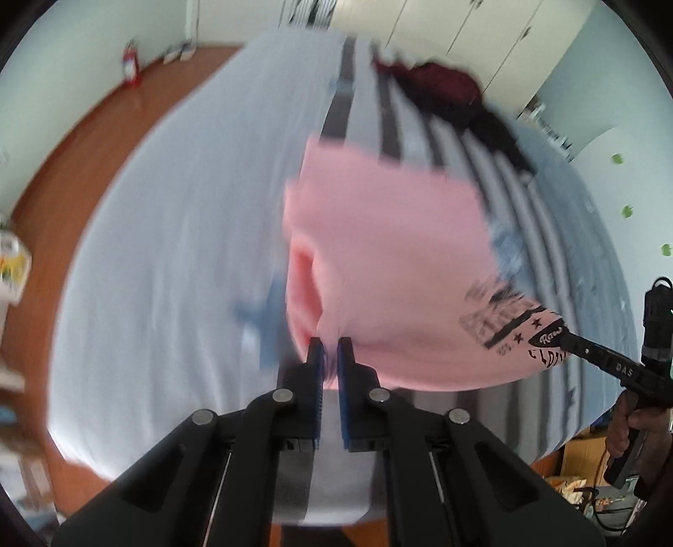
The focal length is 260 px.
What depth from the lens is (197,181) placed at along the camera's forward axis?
11.80 inches

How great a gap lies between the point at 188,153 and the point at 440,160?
0.444 metres

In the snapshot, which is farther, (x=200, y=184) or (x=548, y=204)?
(x=548, y=204)

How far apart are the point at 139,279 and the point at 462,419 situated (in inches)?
12.51

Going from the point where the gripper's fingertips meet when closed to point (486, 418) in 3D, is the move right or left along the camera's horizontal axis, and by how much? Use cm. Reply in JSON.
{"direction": "right", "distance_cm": 19.9}

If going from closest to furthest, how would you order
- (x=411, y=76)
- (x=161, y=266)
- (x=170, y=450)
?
1. (x=170, y=450)
2. (x=161, y=266)
3. (x=411, y=76)

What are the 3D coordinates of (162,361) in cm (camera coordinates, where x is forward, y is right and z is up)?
(21.5, -17.7, -8.6)

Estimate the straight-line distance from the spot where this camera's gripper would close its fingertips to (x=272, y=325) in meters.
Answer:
0.144

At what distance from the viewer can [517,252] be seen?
0.389 metres

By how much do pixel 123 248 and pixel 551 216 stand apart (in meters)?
0.914

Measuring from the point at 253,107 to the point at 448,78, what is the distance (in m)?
0.568

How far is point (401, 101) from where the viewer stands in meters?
0.509

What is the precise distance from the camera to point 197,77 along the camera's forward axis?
119.6 centimetres

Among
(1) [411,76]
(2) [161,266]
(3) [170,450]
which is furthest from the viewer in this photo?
(1) [411,76]

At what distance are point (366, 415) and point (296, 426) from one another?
0.022 meters

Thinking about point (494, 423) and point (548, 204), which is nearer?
point (494, 423)

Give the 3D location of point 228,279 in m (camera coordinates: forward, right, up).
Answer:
(0.265, -0.114, 0.000)

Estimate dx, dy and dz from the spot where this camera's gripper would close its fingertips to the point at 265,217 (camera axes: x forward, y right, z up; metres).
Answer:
(0.172, -0.083, 0.110)

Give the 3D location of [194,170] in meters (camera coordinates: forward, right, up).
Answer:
(0.304, -0.197, 0.153)

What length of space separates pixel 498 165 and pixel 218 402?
72.9 centimetres

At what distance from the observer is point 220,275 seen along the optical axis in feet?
0.869

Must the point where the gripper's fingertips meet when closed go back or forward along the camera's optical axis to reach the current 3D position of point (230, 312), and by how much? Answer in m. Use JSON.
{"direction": "forward", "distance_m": 0.123}

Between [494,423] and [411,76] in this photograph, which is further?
[411,76]

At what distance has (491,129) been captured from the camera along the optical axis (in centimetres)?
51.4

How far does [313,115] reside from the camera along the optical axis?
40.2 centimetres

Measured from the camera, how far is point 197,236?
0.896 ft

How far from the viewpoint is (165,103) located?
3.423 feet
